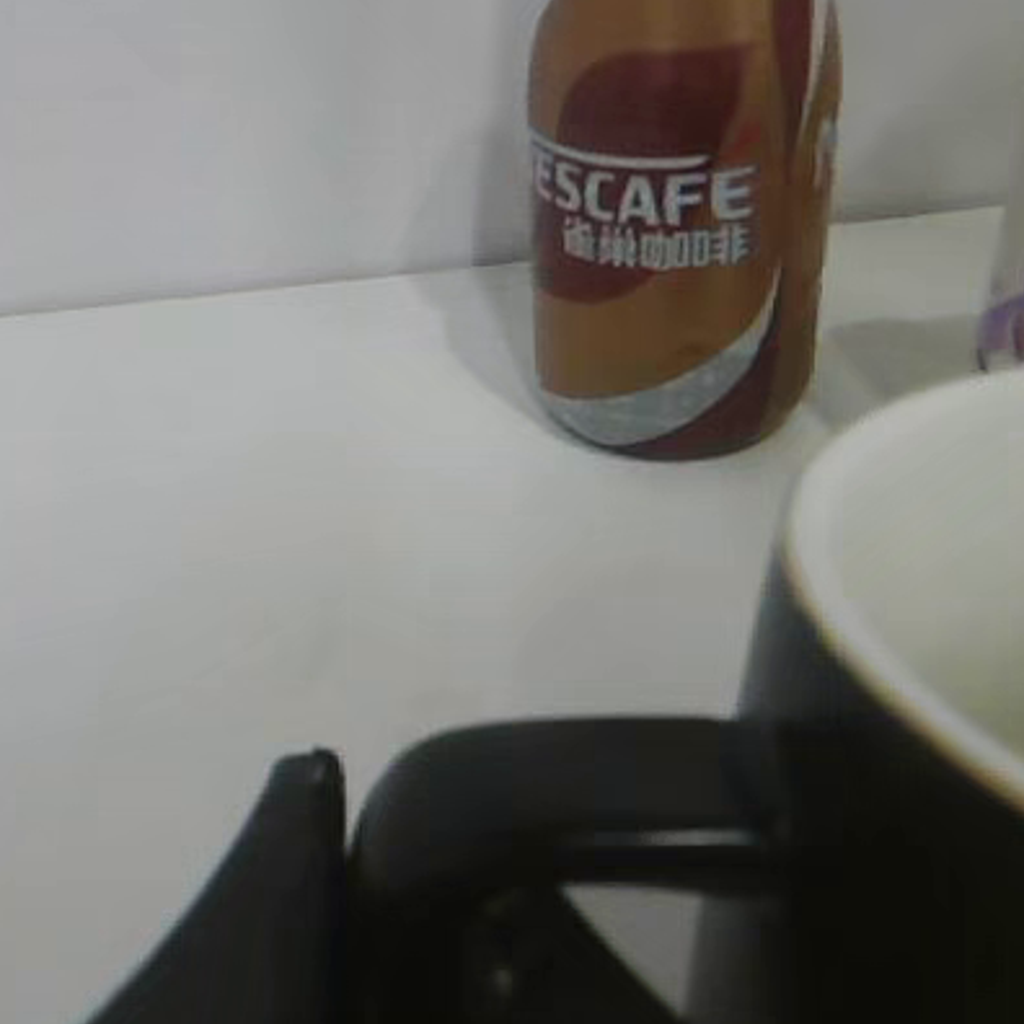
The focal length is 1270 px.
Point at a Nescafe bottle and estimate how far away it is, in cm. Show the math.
Pixel: (689, 50)
Opposite edges: (536, 197), (828, 197)
Size in the image = 828 - 536 = 292 px
Real size: about 5.3 cm
Distance from the camera = focal length * real size / size in the image = 1270 * 5.3 / 292 = 23.1 cm
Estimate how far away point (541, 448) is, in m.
0.27
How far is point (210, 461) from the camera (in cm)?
27.4
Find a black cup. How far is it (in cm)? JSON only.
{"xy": [924, 828], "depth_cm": 7.2}
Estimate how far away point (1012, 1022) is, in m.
0.07
